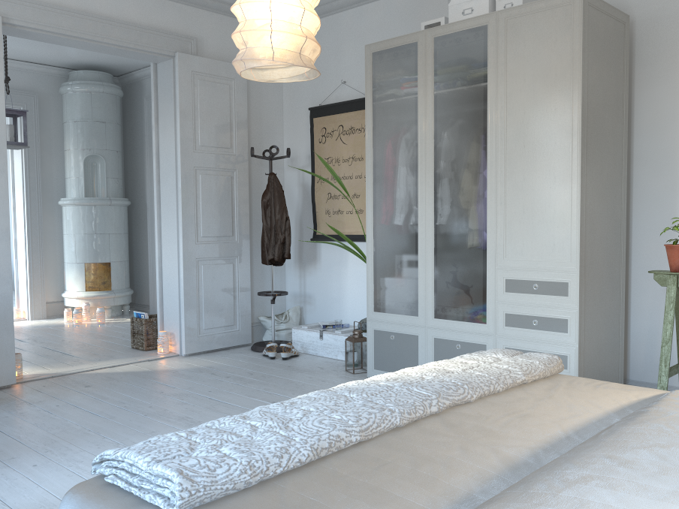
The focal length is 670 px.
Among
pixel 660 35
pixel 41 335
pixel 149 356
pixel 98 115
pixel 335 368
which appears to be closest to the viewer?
pixel 660 35

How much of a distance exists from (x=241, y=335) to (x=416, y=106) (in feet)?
10.4

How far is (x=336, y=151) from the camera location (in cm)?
550

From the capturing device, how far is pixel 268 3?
2340 mm

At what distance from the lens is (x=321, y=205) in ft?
18.5

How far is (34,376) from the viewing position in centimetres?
450

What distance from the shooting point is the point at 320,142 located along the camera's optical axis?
5.61 meters

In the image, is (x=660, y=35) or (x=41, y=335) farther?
(x=41, y=335)

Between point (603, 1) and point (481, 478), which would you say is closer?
point (481, 478)

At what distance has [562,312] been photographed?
346 centimetres

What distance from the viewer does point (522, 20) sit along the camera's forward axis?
3.56 meters

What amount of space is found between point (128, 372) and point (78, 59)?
404 centimetres

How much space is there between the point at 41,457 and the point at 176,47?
3314 mm

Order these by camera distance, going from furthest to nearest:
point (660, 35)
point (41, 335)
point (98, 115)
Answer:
1. point (98, 115)
2. point (41, 335)
3. point (660, 35)

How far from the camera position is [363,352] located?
458cm

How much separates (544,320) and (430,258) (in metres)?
0.80

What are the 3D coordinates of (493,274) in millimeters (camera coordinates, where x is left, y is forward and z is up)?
(-861, 3728, -112)

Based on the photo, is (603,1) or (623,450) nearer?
(623,450)

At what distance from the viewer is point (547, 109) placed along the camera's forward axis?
3481 millimetres

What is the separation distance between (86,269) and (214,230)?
2.63 m

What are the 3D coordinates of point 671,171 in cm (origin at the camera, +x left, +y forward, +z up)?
(-186, 377, 47)

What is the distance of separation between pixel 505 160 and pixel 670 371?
1359mm

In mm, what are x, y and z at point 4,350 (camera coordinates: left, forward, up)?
(2131, 4197, -609)
